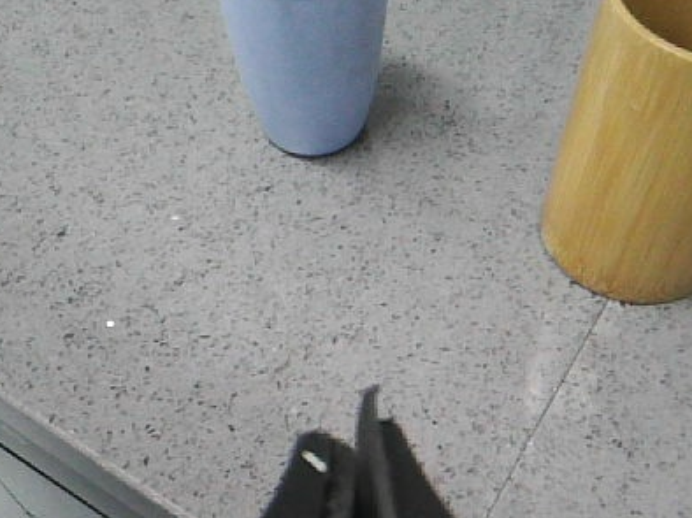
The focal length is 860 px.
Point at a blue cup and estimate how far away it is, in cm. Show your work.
Position in the image: (302, 43)
Endpoints: (223, 13), (381, 29)
Size in the image = √((381 − 223)² + (29 − 13)²) = 159 px
Real size ≈ 6.8 cm
Depth = focal length × real size / size in the image = 860 × 6.8 / 159 = 36.8 cm
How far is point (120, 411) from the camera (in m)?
0.351
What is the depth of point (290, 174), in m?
0.429
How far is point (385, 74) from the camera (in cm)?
47.2
